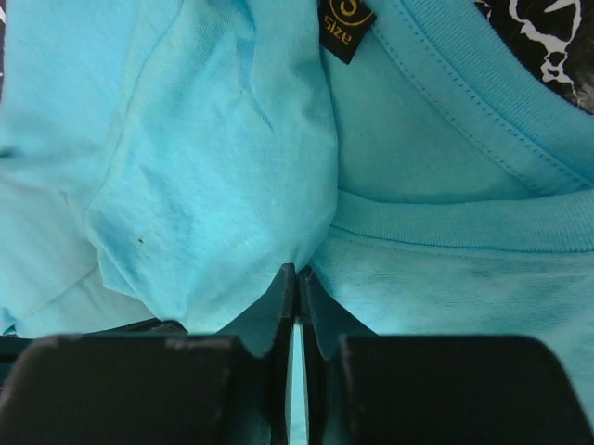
The estimated depth of point x=341, y=288 from the camera is 15.8 cm.
From the camera, point x=135, y=239 is more distant than point x=283, y=314 by 10.0 cm.
Along the optical axis, point x=86, y=215 lies beyond point x=254, y=51 by 8.8 cm.
Of point x=432, y=122 and point x=159, y=268, the camera is closer to point x=432, y=122.
The real-world distance between point x=86, y=215 and point x=341, y=288 is approximately 14.8 cm.
